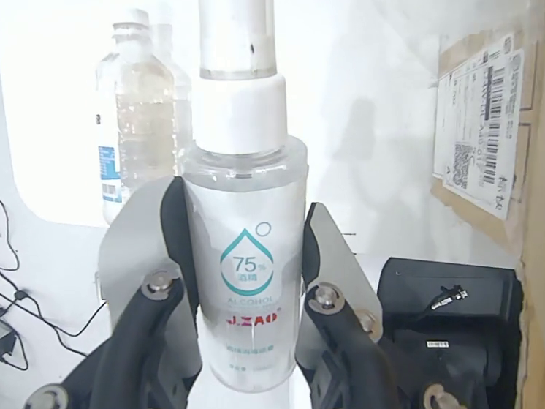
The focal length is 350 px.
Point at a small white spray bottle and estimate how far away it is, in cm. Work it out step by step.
Location: (244, 167)
Edges: (184, 167), (307, 174)
Size in pixels = √((307 − 184)² + (174 − 167)²) = 123 px
True size ≈ 3.7 cm
Depth = focal length × true size ÷ size in pixels = 350 × 3.7 ÷ 123 = 10.5 cm
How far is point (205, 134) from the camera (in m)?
0.100
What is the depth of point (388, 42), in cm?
27.4
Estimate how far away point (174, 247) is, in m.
0.110
